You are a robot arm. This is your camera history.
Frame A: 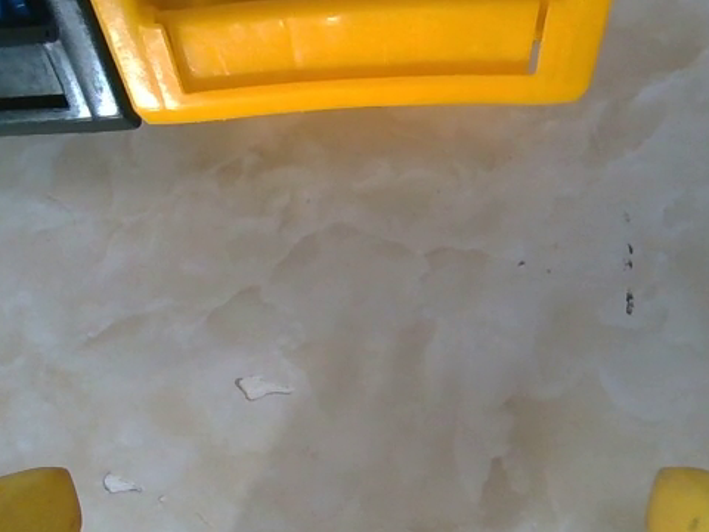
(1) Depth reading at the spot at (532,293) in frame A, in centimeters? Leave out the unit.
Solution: 17.3
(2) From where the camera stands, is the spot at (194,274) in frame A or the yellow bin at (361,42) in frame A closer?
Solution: yellow bin at (361,42) in frame A
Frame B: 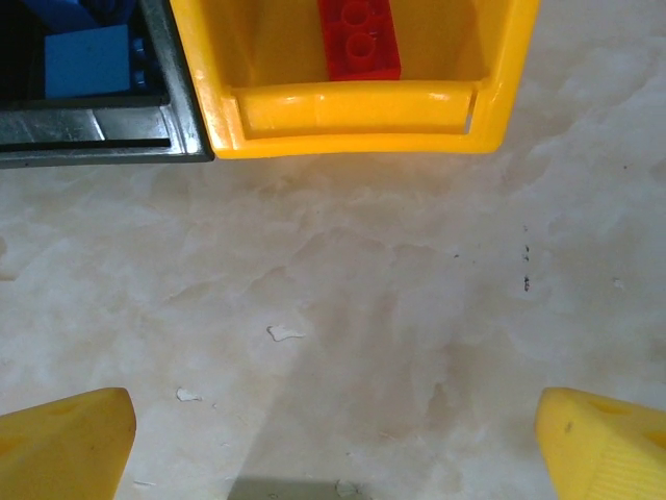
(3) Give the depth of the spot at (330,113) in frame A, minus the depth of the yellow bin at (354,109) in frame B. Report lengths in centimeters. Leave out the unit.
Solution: 2.6
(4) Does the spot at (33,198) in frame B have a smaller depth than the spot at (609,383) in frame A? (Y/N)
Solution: N
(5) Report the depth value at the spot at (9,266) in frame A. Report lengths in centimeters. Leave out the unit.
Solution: 18.7
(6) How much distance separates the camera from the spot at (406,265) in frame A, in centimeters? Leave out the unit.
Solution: 17.7
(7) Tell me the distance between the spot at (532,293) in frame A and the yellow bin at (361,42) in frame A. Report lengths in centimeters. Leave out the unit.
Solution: 8.7
